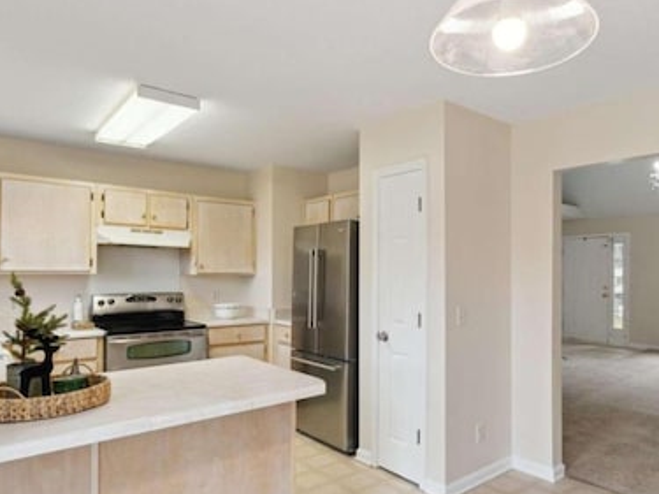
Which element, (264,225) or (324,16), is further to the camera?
(264,225)

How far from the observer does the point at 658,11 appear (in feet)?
5.95

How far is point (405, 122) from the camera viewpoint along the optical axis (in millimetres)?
3260

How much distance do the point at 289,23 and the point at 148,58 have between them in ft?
2.90

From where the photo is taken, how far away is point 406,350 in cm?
320

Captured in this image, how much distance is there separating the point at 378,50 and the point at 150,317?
344 cm

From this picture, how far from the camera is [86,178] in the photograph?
4.70 m

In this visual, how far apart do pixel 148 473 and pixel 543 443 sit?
7.98ft

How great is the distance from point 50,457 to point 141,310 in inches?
122

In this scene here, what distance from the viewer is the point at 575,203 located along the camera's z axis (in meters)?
8.40

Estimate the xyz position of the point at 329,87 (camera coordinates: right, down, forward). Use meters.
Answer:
(0.02, -0.94, 2.90)

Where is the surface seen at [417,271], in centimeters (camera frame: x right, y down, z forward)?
(59, 16, 312)

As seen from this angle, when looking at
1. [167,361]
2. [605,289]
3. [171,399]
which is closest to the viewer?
[171,399]

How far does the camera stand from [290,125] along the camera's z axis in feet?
12.1

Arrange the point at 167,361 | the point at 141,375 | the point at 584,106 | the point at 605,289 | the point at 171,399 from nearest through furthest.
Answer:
the point at 171,399 < the point at 141,375 < the point at 584,106 < the point at 167,361 < the point at 605,289

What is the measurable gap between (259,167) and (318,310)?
1.94m

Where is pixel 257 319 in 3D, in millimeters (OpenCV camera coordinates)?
(-680, 729, 5019)

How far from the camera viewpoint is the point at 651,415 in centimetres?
419

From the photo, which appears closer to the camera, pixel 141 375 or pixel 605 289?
pixel 141 375

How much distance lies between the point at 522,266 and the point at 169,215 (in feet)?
10.6

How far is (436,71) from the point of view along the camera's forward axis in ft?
8.36

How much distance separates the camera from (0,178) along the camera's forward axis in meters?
4.11

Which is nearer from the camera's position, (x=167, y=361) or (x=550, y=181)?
(x=550, y=181)
